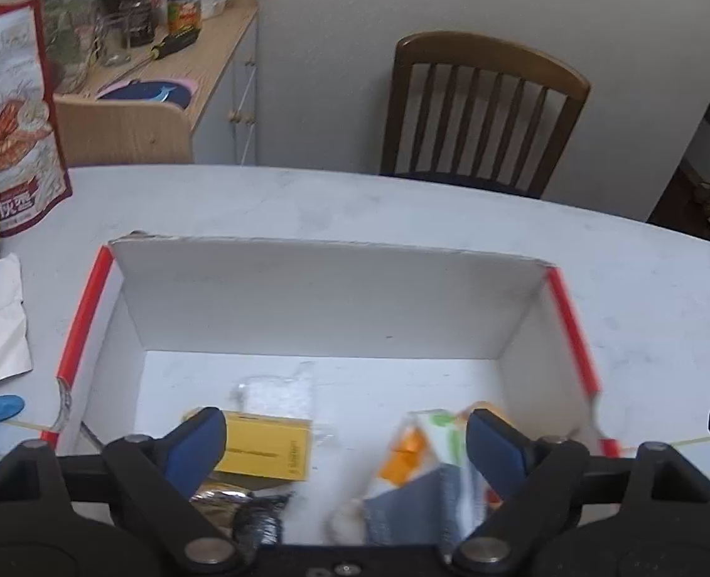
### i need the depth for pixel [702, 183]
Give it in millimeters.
About 2198 millimeters.

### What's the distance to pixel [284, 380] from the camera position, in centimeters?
That's 30.0 centimeters.

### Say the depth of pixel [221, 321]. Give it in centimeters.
About 30.6 centimeters.

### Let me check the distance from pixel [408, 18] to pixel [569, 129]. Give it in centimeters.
approx 44.5 centimeters

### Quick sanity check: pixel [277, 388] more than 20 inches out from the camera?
No

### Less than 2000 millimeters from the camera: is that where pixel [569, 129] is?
Yes

